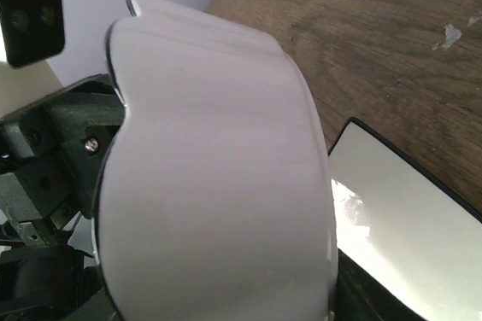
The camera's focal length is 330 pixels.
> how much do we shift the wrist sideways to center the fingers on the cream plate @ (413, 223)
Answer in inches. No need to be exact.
right 4 in
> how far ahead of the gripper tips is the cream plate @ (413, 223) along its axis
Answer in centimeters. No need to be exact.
8 cm
